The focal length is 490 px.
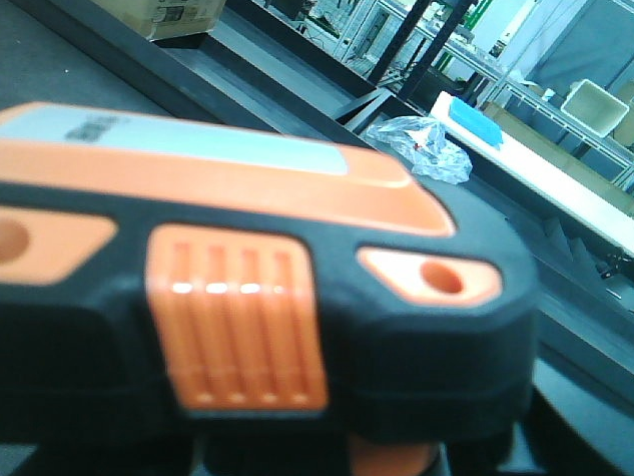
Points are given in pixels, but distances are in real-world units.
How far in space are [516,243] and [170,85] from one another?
738 mm

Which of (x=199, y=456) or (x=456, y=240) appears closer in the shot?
(x=456, y=240)

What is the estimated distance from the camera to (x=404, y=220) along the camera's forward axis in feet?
0.233

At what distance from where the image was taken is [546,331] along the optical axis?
71.6 cm

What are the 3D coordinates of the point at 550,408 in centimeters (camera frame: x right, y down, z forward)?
(4.0, 2.9, 8.6)

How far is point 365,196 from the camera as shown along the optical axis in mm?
75

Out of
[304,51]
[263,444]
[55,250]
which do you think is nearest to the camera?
[55,250]

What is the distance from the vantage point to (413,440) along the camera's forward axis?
64 millimetres

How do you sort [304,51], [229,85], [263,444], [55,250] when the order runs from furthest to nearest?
[304,51] > [229,85] > [263,444] > [55,250]

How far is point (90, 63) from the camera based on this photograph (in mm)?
749

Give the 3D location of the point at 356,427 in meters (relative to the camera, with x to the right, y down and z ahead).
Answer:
(0.005, 0.024, 0.064)

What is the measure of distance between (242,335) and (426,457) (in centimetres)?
4.0

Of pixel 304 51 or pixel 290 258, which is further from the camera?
pixel 304 51

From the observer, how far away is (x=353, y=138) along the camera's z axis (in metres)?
0.917

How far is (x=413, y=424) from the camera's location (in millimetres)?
63

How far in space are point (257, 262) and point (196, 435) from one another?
0.080ft

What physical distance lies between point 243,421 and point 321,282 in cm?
2.2

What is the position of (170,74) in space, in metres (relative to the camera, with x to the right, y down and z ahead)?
(-0.214, -0.239, 0.723)

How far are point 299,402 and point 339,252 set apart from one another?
0.020 m

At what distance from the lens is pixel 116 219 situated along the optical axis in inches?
2.42

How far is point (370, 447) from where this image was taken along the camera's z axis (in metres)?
0.077

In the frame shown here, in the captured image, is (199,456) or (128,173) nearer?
(128,173)
